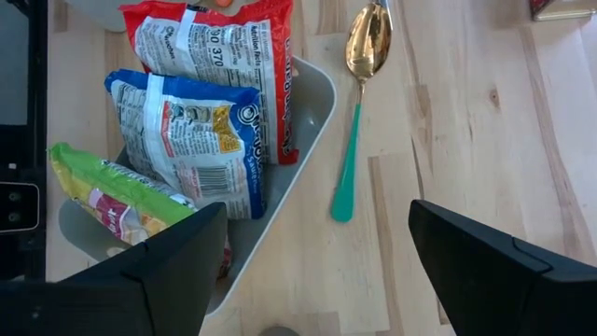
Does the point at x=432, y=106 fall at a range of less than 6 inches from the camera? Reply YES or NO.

NO

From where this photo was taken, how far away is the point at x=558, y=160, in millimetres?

277

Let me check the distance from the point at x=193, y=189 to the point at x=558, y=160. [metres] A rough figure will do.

0.32

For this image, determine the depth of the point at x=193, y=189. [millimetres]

224

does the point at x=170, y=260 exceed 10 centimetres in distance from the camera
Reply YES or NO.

NO

